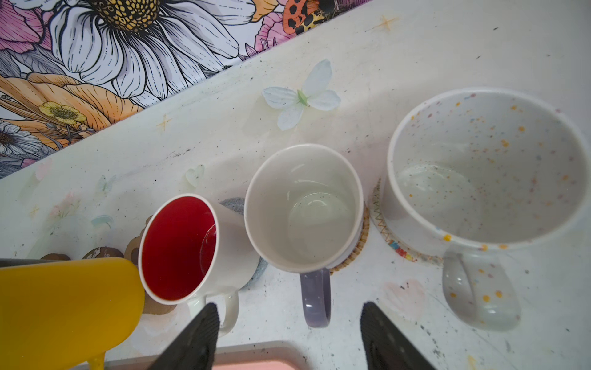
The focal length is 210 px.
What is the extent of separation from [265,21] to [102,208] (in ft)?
1.293

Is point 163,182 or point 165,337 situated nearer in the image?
point 165,337

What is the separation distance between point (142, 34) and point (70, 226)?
326 mm

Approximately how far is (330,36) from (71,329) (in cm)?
40.2

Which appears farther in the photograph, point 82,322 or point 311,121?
point 311,121

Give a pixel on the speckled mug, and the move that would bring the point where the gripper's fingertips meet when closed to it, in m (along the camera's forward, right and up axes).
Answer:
(479, 166), offset (0.071, 0.152, 0.071)

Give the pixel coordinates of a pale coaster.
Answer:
[382, 224]

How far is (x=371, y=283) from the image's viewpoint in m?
0.198

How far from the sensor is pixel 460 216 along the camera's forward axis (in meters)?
0.182

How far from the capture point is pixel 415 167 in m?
0.201

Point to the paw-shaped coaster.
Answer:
(158, 308)

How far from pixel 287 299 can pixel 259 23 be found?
1.230 feet

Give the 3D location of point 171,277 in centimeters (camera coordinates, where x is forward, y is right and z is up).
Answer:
(19.9, -11.4, -7.5)

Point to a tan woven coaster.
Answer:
(364,230)

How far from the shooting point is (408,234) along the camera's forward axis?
14.1cm

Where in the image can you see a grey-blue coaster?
(231, 203)

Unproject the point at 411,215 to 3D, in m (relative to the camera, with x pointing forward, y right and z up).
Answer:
(0.116, 0.068, -0.012)

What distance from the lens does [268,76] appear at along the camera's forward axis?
1.047 ft

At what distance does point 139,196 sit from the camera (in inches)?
13.00

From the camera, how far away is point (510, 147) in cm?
13.2

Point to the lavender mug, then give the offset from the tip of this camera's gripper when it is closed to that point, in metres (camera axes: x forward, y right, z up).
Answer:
[303, 208], offset (0.131, 0.015, 0.035)

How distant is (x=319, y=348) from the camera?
0.196m
